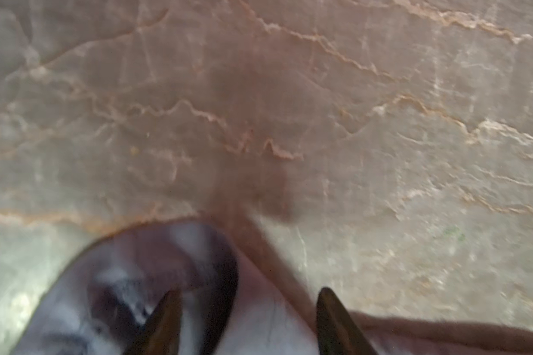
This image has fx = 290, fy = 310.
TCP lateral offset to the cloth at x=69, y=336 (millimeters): left by 62
